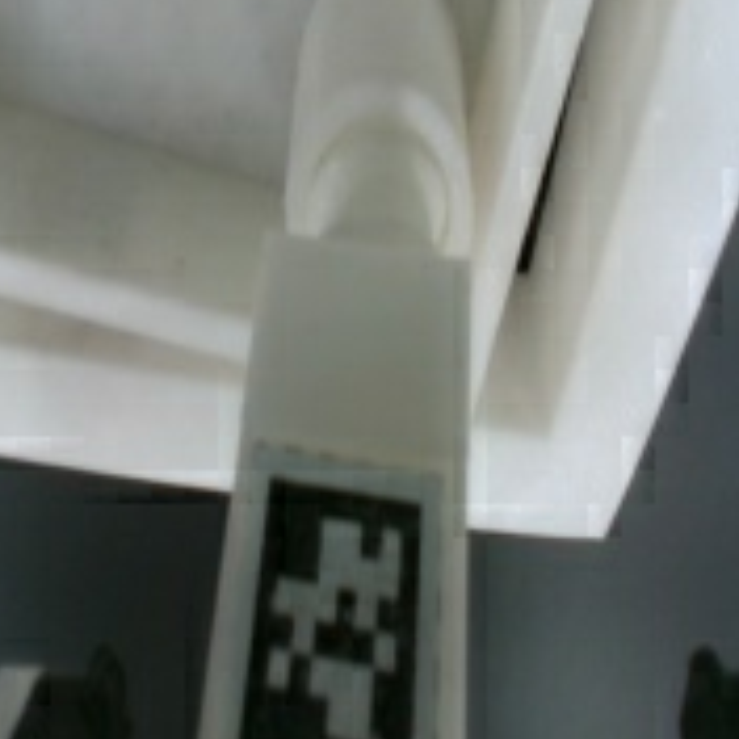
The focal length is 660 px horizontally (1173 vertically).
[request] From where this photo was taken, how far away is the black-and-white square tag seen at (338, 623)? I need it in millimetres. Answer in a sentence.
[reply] The black-and-white square tag seen at (338, 623) is at a depth of 78 millimetres.
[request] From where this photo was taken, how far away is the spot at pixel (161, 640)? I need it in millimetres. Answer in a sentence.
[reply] The spot at pixel (161, 640) is at a depth of 225 millimetres.
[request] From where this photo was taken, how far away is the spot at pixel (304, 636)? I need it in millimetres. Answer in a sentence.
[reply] The spot at pixel (304, 636) is at a depth of 77 millimetres.
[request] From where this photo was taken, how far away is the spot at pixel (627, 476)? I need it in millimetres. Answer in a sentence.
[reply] The spot at pixel (627, 476) is at a depth of 143 millimetres.
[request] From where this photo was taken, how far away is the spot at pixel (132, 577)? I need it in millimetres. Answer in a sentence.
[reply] The spot at pixel (132, 577) is at a depth of 210 millimetres.
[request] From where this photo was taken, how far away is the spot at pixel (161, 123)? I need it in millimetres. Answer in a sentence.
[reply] The spot at pixel (161, 123) is at a depth of 137 millimetres.
